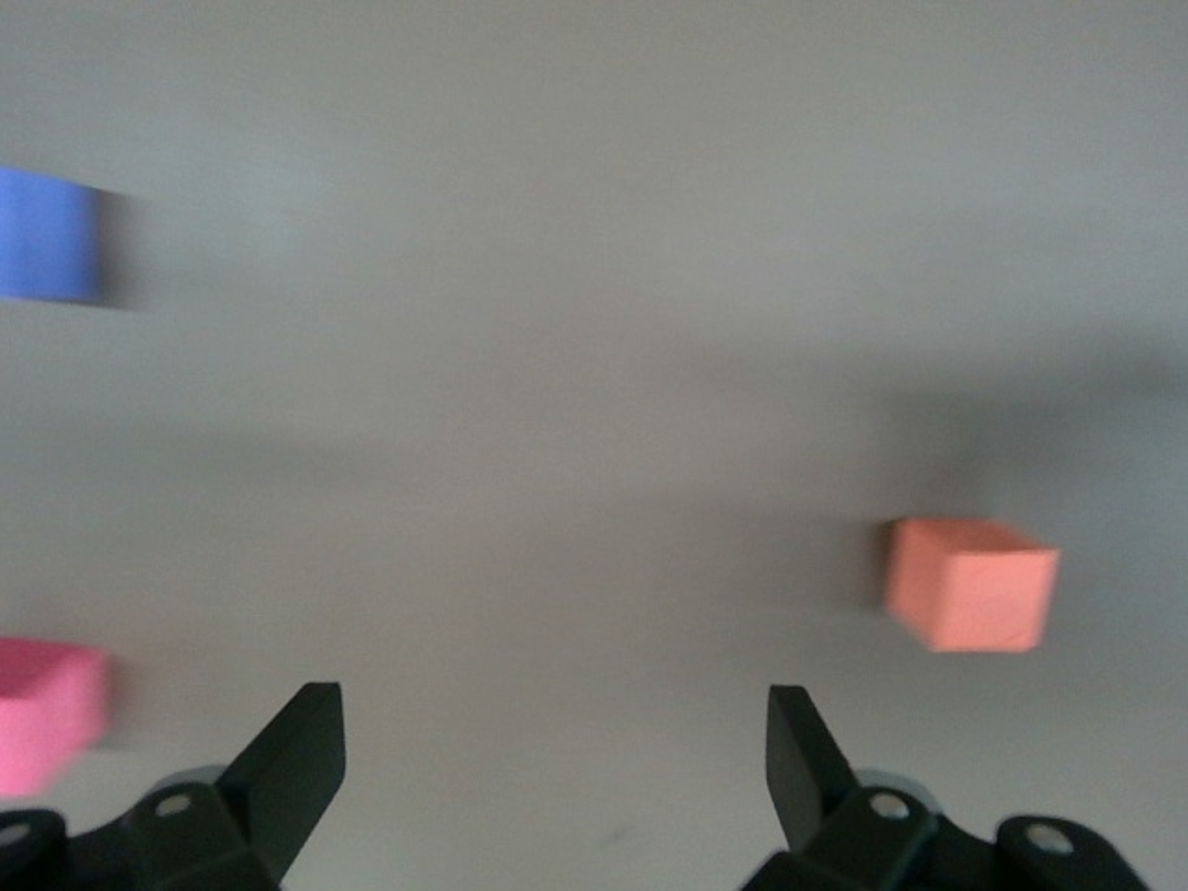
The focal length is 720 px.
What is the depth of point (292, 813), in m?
0.13
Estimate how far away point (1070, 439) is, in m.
0.45
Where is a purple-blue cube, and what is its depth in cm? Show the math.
Position in the image: (49, 238)
Endpoints: (51, 177), (51, 301)
Size in the image = 301 − 177 = 124 px
True size ≈ 6.2 cm
Distance from the camera = focal length × true size / size in the image = 720 × 6.2 / 124 = 36.0 cm
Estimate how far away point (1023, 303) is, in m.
0.43
